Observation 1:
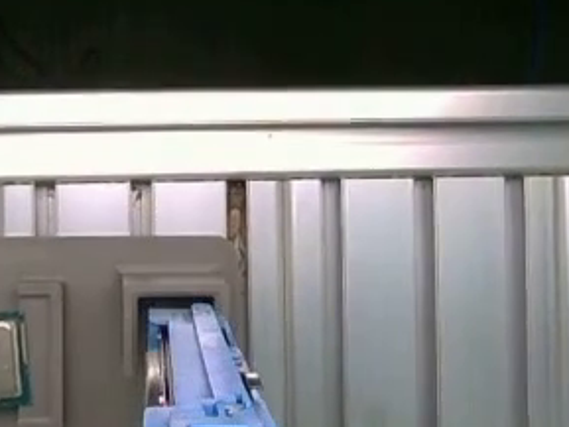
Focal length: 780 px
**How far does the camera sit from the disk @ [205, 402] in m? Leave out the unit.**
0.162

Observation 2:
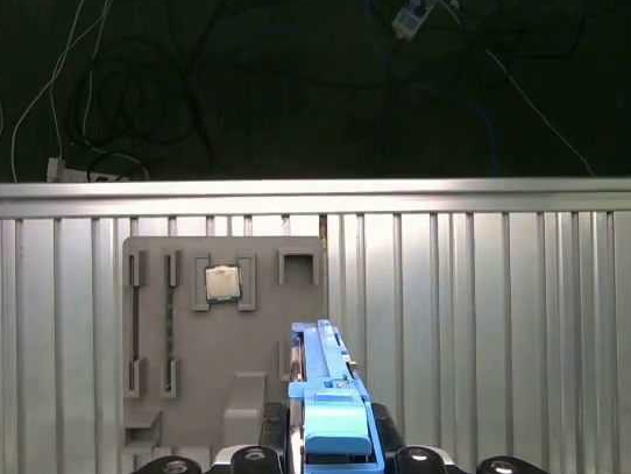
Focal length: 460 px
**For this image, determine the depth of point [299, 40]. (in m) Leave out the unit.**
1.337

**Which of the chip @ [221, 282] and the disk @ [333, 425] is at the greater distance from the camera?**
chip

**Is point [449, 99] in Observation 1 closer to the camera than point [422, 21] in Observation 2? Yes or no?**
yes

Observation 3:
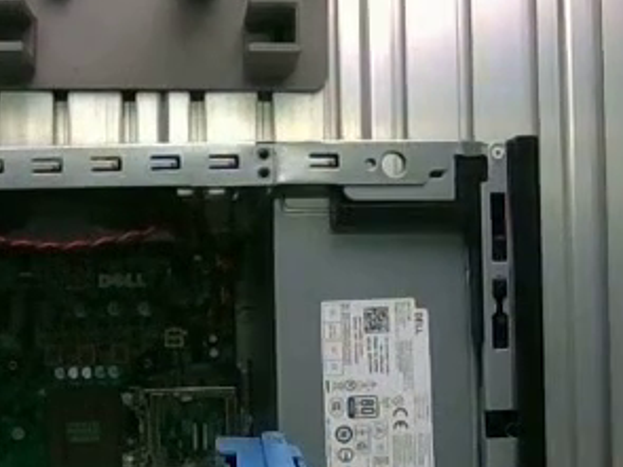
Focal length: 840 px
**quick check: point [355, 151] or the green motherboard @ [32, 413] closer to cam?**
point [355, 151]

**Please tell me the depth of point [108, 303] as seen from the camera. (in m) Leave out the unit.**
0.454

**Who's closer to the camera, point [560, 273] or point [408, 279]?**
point [408, 279]

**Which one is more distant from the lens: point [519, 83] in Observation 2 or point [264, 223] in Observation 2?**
point [519, 83] in Observation 2

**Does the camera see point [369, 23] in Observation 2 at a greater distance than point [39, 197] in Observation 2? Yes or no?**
yes

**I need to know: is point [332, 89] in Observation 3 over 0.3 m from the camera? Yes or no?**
yes

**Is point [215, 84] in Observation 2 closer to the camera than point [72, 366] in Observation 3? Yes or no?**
no

